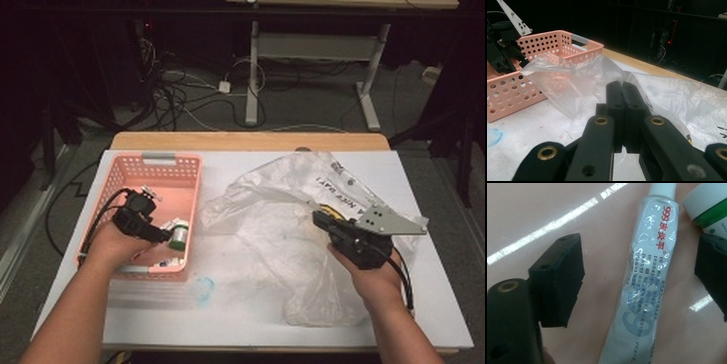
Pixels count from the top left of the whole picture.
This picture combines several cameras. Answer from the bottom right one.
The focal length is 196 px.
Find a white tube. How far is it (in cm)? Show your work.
Location: (648, 263)
Edge pixels: (626, 266), (666, 277)
Span in pixels = sqrt((666 - 626)^2 + (277 - 266)^2) = 41 px
Real span: about 2.1 cm
Depth = focal length * real span / span in pixels = 196 * 2.1 / 41 = 10.0 cm
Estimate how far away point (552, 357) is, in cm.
10.9
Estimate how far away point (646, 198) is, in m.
0.101
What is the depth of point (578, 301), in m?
0.112
